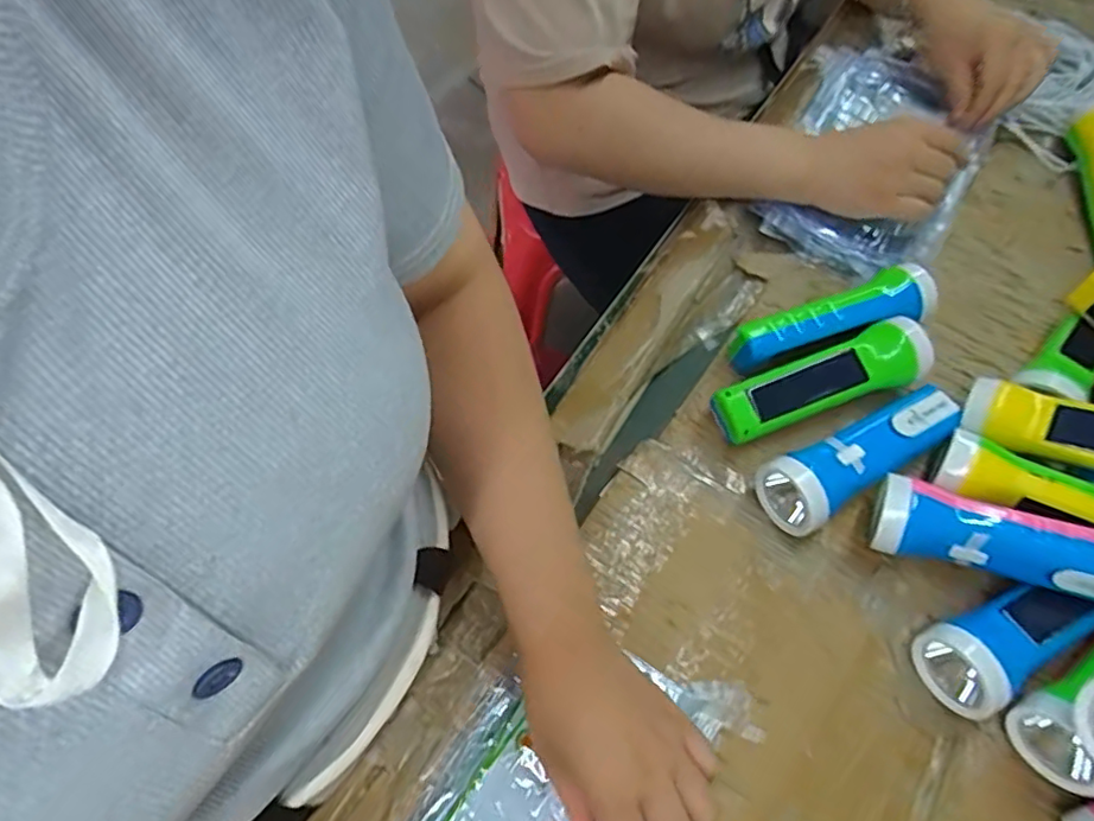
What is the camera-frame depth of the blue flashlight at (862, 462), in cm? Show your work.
Edge pixels: (766, 516), (943, 391)
Physical size across the view ≈ 15.5 cm
Apparent size = √((943 − 766)² + (516 − 391)²) = 217 px
Focal length ≈ 670 px
Depth = focal length × physical size ÷ apparent size = 670 × 15.5 ÷ 217 = 47.9 cm
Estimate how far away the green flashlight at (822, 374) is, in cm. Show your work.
Edge pixels: (719, 426), (929, 337)
Physical size across the view ≈ 17.3 cm
Apparent size = √((929 − 719)² + (426 − 337)²) = 228 px
Depth = focal length × physical size ÷ apparent size = 670 × 17.3 ÷ 228 = 50.8 cm
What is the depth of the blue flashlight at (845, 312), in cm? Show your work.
Edge pixels: (728, 351), (936, 286)
Physical size across the view ≈ 17.5 cm
Apparent size = √((936 − 728)² + (351 − 286)²) = 218 px
Depth = focal length × physical size ÷ apparent size = 670 × 17.5 ÷ 218 = 53.8 cm
